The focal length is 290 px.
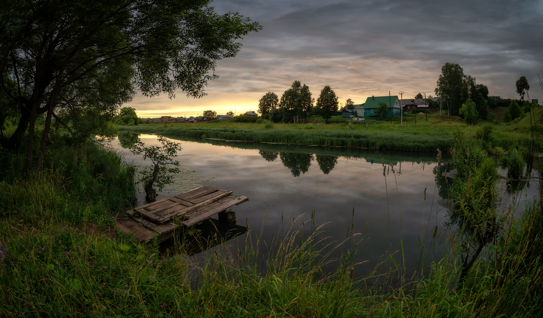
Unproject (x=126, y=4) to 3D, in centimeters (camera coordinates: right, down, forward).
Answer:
(-325, -347, 659)

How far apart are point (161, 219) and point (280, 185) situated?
591 centimetres

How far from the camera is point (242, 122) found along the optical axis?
62094 mm

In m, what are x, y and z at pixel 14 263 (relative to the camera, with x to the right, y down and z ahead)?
(-2.72, 1.11, 3.10)

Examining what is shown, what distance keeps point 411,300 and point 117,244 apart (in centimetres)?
405

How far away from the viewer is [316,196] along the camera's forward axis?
980 centimetres

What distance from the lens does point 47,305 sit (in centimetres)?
260

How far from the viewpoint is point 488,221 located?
5699 mm

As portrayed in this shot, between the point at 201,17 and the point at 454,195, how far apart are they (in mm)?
8779

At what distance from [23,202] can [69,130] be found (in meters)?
4.78

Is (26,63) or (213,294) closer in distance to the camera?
(213,294)

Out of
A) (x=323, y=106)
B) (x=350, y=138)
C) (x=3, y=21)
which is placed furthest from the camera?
(x=323, y=106)

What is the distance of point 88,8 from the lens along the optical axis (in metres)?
5.64

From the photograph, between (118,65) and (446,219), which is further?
(118,65)

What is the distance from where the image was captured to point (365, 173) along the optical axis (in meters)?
13.6

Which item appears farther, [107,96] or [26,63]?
[107,96]

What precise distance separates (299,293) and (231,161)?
50.1ft

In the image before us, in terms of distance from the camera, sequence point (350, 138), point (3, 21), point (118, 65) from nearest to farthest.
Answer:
1. point (3, 21)
2. point (118, 65)
3. point (350, 138)

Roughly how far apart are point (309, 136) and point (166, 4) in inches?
836

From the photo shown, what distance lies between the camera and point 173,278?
3891mm

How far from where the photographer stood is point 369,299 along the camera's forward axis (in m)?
3.38

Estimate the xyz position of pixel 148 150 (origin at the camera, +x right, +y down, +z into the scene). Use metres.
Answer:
(-3.67, -0.25, 8.72)

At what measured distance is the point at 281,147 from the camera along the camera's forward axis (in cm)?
2508
